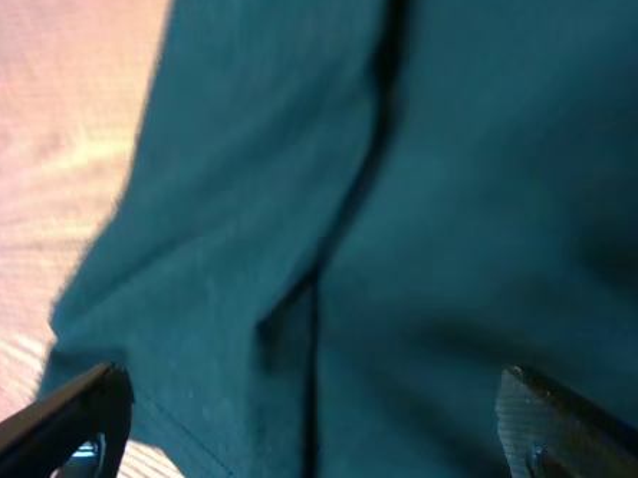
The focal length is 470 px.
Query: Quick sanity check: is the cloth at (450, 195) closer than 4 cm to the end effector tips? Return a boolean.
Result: False
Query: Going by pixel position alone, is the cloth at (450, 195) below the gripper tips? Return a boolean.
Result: False
